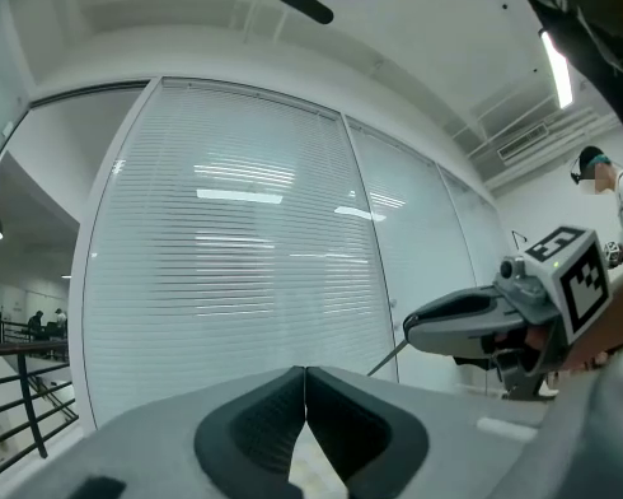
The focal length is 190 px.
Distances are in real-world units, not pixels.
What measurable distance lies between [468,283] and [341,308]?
1.22m

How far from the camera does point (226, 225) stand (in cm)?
60.4

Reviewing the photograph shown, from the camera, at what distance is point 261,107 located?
88.6 cm

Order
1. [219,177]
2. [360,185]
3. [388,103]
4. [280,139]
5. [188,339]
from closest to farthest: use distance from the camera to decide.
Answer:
[188,339]
[219,177]
[280,139]
[360,185]
[388,103]

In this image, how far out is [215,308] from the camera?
0.50 meters

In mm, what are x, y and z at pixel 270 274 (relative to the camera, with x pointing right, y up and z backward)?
(-135, -79, -610)

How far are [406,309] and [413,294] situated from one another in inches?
4.14

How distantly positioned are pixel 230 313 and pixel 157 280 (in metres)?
0.24

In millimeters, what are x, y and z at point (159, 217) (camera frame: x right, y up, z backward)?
(-477, 116, -513)

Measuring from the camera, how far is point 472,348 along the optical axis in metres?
0.12

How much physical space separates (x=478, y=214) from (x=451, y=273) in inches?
54.00

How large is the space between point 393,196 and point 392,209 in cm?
10.5

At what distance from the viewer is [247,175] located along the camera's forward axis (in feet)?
2.32

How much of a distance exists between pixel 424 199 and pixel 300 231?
1.02m

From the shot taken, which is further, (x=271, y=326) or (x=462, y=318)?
(x=271, y=326)

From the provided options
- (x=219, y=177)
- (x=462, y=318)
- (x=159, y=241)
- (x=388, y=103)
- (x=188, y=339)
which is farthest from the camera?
(x=388, y=103)

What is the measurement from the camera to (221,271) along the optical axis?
0.55 metres

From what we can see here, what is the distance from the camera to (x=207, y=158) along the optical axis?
0.66 metres

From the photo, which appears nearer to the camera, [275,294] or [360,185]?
[275,294]

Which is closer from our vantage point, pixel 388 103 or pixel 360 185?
pixel 360 185

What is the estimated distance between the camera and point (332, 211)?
81.9 centimetres

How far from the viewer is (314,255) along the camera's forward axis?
70.8 cm

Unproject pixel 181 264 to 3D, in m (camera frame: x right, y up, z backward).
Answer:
(-0.385, -0.035, -0.500)
